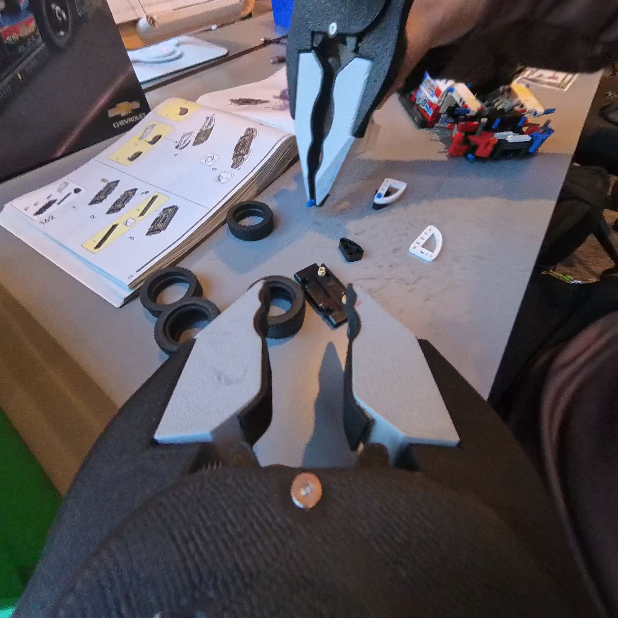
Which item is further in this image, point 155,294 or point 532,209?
point 532,209

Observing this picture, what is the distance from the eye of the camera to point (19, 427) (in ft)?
0.514

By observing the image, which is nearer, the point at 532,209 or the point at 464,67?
the point at 464,67

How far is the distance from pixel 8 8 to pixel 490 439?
1.540 feet

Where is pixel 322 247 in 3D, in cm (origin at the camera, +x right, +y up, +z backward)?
(1.2, 5.7, -23.8)

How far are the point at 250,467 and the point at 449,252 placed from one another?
24.2 cm

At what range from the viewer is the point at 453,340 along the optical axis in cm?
18.9

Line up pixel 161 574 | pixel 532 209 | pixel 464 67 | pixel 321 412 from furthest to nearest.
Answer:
pixel 532 209 > pixel 464 67 > pixel 321 412 > pixel 161 574

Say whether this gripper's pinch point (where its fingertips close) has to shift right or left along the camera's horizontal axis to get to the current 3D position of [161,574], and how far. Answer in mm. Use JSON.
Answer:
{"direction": "left", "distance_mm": 23}

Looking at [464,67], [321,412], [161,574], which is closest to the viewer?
[161,574]

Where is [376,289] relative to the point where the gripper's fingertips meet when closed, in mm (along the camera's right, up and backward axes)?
(56, 1, -61)

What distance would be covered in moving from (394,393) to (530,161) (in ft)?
1.298

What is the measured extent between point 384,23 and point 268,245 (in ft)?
0.530

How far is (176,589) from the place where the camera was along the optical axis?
1.53 inches

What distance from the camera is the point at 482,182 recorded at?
0.952 feet

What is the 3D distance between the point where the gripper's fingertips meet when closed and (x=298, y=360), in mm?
59

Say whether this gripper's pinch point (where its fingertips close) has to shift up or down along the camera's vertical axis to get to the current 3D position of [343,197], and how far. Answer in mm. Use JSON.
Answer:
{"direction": "up", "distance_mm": 103}

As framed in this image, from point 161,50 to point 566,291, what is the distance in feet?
2.545

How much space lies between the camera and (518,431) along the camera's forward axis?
0.243 metres

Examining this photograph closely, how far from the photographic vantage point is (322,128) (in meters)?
0.217

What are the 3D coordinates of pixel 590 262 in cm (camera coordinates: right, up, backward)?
(122.0, 20.2, -112.3)

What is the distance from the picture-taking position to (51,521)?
11.8 cm

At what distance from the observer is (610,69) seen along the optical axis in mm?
1815

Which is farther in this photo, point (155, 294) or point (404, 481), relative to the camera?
point (155, 294)

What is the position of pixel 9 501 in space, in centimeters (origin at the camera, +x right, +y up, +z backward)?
(-12.4, -8.0, -10.8)

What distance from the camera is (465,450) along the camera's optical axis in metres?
0.060

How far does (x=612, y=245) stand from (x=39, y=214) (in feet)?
5.358
